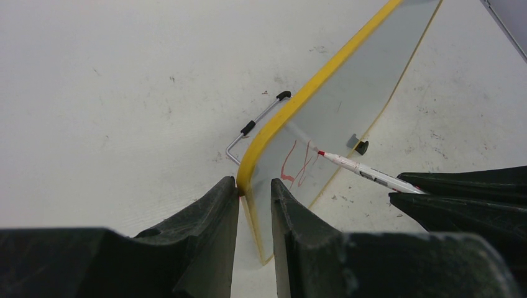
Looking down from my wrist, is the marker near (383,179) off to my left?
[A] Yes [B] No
[B] No

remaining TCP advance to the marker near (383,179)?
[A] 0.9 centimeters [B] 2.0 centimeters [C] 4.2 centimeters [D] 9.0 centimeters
[C] 4.2 centimeters

